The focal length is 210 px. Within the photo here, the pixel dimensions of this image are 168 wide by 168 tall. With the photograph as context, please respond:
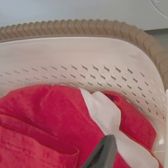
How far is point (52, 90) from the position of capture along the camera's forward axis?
216 millimetres

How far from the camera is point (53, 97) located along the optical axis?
0.696 feet

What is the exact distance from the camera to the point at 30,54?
0.680 ft

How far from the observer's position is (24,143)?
19.9 cm

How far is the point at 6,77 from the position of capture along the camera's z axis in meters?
0.249

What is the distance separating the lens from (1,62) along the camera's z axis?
0.760ft
